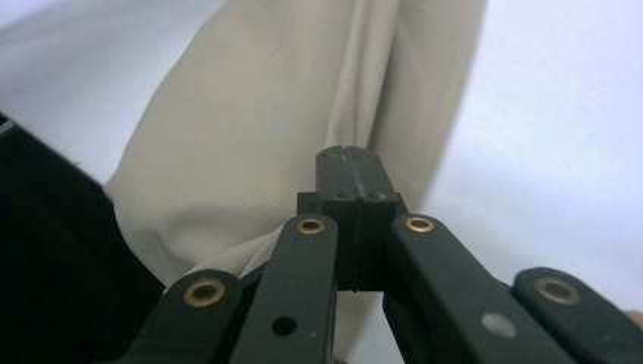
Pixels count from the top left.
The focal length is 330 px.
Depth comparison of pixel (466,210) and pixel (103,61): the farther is pixel (103,61).
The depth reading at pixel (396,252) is 7 cm.
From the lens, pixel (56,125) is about 21 cm away.
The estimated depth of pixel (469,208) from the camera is 14 cm.
